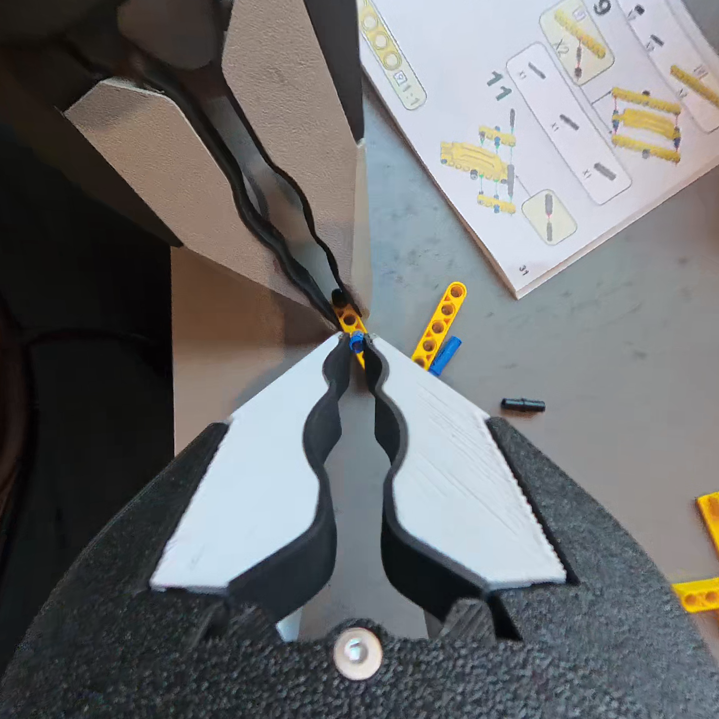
Estimate, in the real 3D scene, the distance from the surface at (x=673, y=54) to the surface at (x=394, y=489). Answer in a sentence.
In the real scene, the surface at (x=673, y=54) and the surface at (x=394, y=489) are separated by 8.7 inches, point to point.

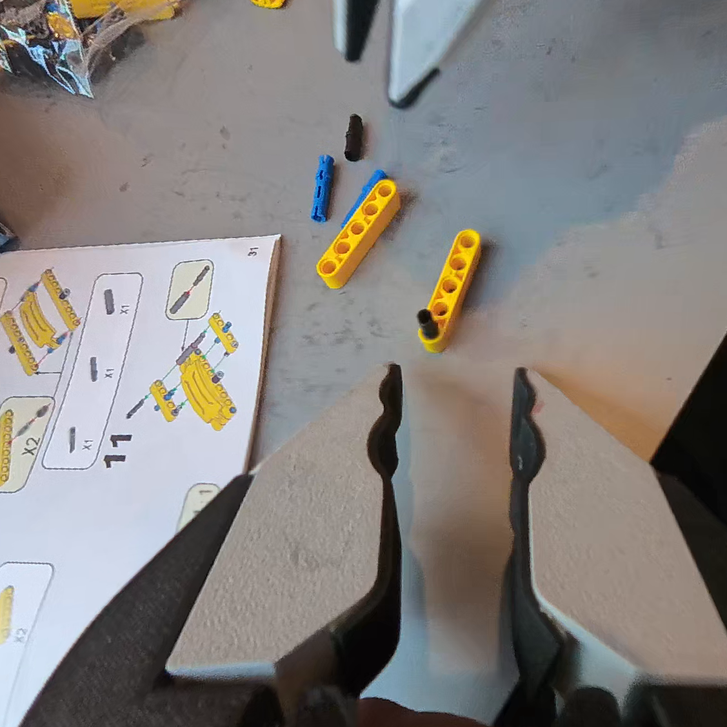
Estimate, in the real 3D scene, the distance from the surface at (x=337, y=653) to the surface at (x=273, y=468). Answer in a sentence.
In the real scene, the surface at (x=337, y=653) and the surface at (x=273, y=468) are separated by 1.6 inches, point to point.

